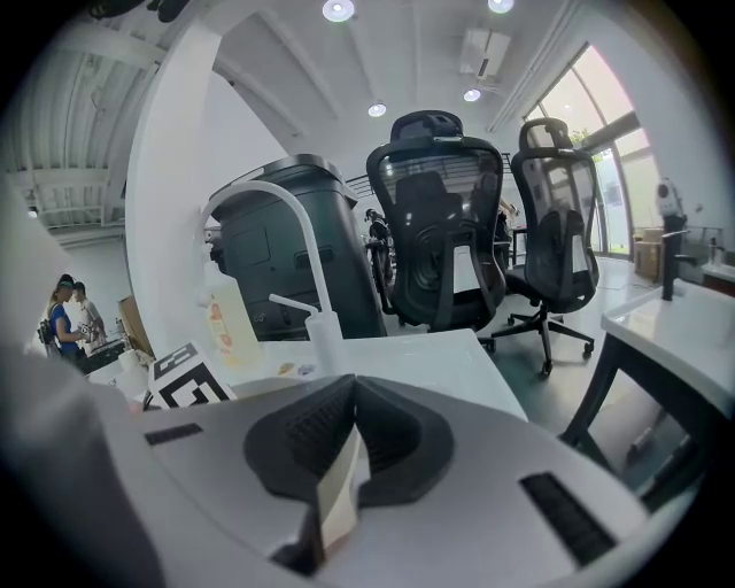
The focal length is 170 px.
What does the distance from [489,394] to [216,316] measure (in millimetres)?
507

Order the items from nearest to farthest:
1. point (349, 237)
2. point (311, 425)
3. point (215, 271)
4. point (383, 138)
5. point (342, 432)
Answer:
1. point (311, 425)
2. point (342, 432)
3. point (215, 271)
4. point (349, 237)
5. point (383, 138)

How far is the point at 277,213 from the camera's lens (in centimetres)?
49.8

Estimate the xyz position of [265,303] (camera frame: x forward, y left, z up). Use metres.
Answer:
(0.561, 0.328, -0.036)

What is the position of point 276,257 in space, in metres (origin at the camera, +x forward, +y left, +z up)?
(0.525, 0.272, 0.115)

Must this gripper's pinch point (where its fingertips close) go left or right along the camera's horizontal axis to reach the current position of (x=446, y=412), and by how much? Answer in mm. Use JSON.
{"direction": "right", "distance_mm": 43}

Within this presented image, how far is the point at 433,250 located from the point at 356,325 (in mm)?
391

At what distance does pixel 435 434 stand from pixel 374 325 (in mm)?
588

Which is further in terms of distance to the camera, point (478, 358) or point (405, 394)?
point (478, 358)

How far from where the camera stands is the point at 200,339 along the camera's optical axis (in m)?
0.43

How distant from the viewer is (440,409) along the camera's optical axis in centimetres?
6.3

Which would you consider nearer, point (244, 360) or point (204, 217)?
point (204, 217)

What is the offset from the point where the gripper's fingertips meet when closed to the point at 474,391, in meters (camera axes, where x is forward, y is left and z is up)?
(0.074, -0.154, -0.072)

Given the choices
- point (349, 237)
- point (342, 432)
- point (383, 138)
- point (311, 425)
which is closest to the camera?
point (311, 425)

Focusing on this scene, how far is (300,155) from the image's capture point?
42.3cm

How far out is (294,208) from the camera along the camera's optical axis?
0.24 metres

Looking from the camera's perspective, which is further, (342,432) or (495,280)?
(495,280)

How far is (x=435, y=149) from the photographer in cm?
43.7

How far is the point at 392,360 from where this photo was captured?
0.969 ft

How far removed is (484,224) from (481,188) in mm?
133

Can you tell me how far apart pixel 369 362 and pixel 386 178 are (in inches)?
21.43

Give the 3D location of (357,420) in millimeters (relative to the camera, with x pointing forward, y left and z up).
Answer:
(99, 1, -84)

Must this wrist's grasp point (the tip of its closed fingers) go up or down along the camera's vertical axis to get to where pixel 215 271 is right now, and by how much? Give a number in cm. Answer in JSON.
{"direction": "up", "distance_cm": 10.3}

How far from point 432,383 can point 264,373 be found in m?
0.34

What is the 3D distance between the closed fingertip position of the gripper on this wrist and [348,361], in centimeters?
21.2

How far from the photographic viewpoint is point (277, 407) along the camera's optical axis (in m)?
0.06

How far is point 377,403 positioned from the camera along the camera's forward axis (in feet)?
0.27
